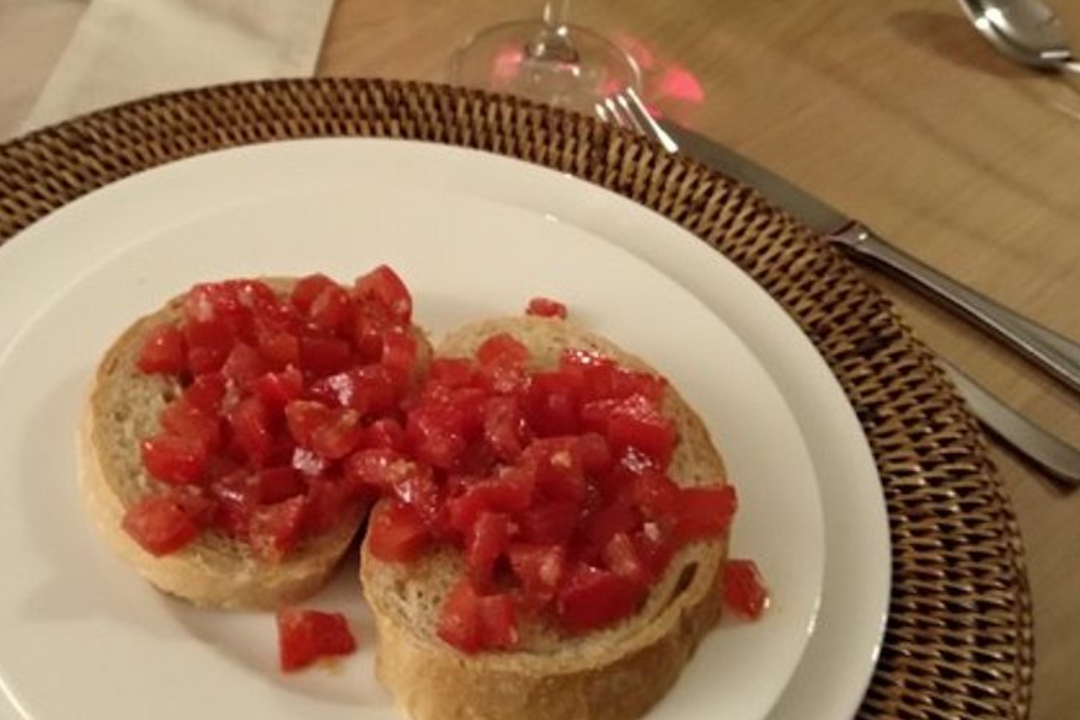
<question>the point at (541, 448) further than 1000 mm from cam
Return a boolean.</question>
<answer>false</answer>
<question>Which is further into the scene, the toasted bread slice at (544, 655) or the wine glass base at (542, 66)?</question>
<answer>the wine glass base</answer>
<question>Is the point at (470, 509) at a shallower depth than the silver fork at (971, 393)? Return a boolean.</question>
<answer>true</answer>
